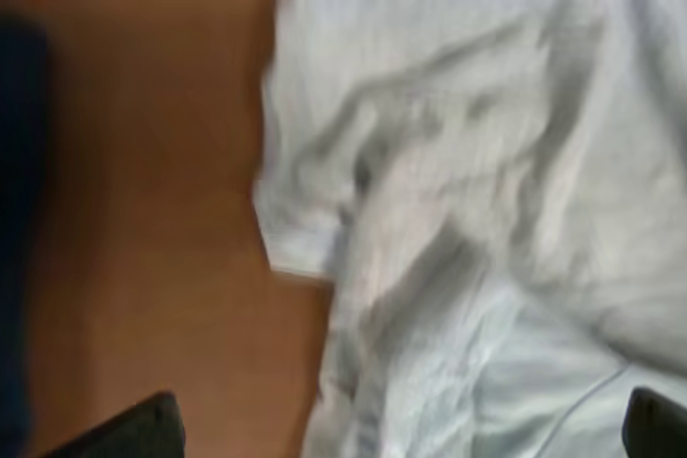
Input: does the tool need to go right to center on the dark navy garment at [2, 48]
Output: no
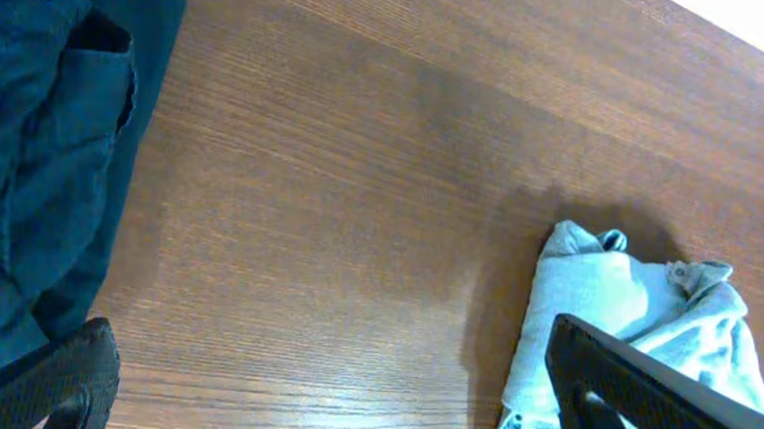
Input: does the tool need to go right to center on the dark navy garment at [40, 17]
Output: no
